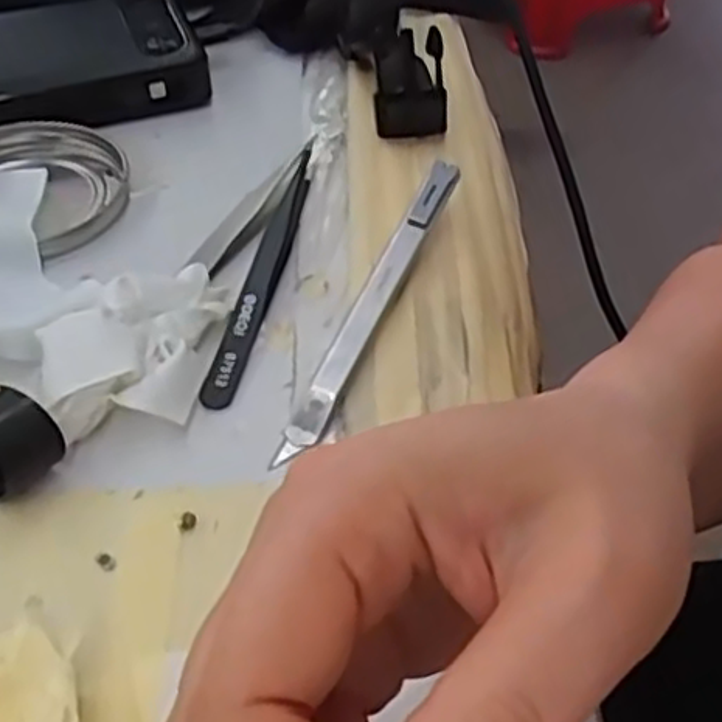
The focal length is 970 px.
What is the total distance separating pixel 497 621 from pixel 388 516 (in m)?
0.024

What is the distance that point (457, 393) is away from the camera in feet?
1.020

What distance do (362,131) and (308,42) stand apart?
0.276 ft

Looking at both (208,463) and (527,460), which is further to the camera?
(208,463)

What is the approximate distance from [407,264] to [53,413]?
127mm

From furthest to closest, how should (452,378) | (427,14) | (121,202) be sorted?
(427,14)
(121,202)
(452,378)

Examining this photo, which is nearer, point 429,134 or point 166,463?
point 166,463

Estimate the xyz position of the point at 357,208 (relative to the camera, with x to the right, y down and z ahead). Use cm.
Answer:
(-0.1, -6.0, 38.2)

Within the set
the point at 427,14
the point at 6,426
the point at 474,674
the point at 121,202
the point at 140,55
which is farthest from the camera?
the point at 427,14

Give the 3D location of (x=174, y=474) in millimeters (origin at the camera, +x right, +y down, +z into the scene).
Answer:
(-55, 33, 292)

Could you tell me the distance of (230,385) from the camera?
0.314 meters

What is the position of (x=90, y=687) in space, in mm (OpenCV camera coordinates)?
(-67, 81, 246)

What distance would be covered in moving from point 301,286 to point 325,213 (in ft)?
0.141

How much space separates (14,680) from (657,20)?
2.195 m

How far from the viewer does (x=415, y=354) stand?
320 mm

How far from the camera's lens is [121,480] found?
28.9cm

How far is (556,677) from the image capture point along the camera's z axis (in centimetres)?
14.7

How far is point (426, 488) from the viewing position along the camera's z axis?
16.5 cm

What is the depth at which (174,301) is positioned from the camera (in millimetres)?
325

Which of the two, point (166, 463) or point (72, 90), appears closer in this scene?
point (166, 463)

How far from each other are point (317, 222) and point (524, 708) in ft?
0.840

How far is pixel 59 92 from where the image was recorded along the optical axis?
401 millimetres

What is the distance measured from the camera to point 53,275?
353 millimetres
